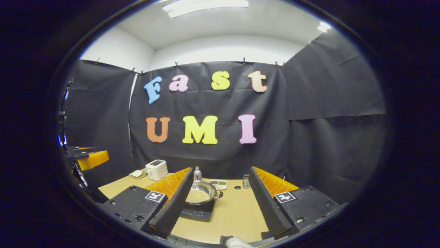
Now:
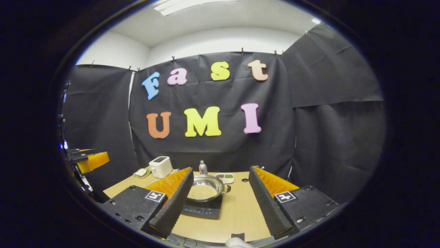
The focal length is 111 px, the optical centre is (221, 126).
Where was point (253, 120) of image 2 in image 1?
[249, 131]
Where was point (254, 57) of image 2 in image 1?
[254, 68]
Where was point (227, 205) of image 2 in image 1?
[218, 209]
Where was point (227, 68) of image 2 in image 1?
[227, 78]
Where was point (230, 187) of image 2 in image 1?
[222, 193]
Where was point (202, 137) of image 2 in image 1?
[198, 145]
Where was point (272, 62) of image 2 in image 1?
[272, 73]
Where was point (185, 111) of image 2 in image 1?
[184, 118]
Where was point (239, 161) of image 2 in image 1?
[233, 169]
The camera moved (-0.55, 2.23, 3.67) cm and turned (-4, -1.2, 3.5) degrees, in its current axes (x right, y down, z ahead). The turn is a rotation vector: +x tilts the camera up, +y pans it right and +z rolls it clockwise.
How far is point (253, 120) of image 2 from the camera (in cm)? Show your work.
Match in image 1: (249, 131)
Lens distortion: small
With the camera's turn undone = (249, 131) rotated by (4, 1.2, -3.5) degrees = (251, 121)
Disparity in x = 251 − 253 = -2 px, too small to triangulate
Depth ≈ 96.1 cm
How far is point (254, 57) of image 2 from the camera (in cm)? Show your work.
Match in image 1: (254, 68)
Lens distortion: too large to triangulate
Depth ≈ 106.9 cm
